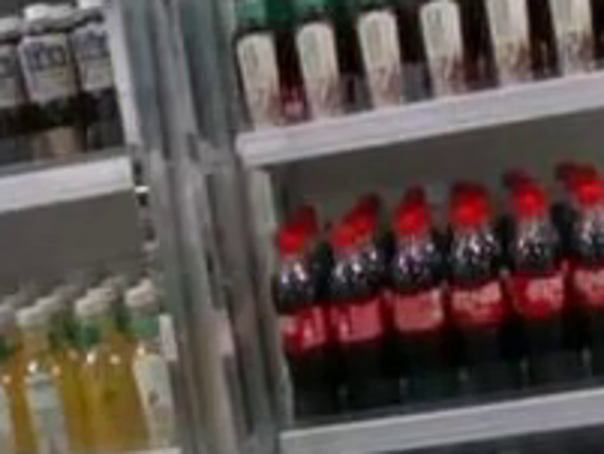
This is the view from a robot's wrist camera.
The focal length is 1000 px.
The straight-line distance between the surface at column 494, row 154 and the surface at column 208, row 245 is 53.2 cm.
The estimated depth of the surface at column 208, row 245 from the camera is 110.7 cm.
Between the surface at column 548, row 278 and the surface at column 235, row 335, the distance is 36.9 cm.
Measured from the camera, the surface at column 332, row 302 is 118.3 cm away.
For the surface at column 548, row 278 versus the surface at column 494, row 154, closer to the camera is the surface at column 548, row 278.
